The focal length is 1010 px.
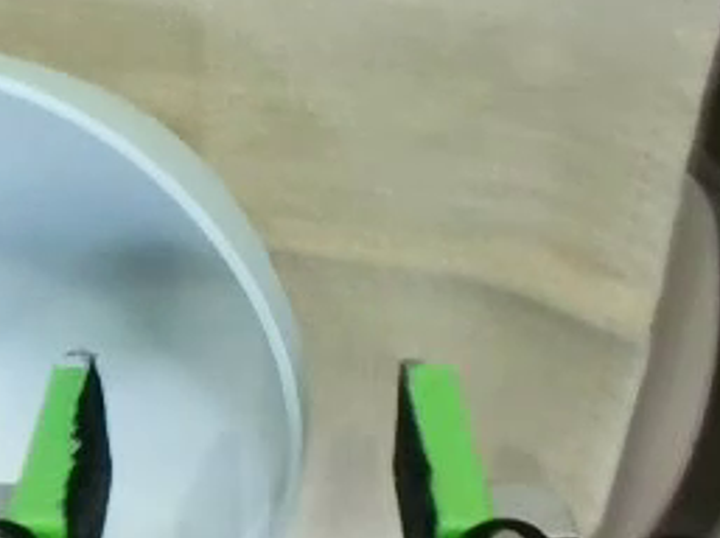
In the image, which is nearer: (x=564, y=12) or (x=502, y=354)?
(x=564, y=12)

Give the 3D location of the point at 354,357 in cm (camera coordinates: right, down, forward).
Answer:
(-0.1, 1.7, 19.8)

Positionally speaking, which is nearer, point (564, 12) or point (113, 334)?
point (564, 12)

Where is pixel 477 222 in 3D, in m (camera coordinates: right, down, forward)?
(0.021, -0.008, 0.181)

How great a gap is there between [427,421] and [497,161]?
0.202 feet

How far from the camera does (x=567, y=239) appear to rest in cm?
17.9

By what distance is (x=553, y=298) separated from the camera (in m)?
0.184

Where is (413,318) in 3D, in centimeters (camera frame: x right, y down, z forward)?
(1.0, 0.9, 19.2)

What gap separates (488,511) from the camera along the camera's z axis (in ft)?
0.377

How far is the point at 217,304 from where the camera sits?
0.184 metres

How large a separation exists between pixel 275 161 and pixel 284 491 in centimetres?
6.0

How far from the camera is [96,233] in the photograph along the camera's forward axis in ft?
0.601

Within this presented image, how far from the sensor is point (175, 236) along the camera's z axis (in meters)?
0.181

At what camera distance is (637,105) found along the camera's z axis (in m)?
0.164

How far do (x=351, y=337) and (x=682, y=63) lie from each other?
8.1 centimetres

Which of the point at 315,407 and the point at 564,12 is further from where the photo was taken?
the point at 315,407

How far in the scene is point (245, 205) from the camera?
7.38 inches

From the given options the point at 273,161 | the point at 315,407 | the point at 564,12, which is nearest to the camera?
the point at 564,12

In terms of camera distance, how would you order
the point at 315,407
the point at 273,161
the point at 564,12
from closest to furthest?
the point at 564,12
the point at 273,161
the point at 315,407

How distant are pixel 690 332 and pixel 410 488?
0.295 ft

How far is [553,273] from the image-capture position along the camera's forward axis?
18.2 centimetres
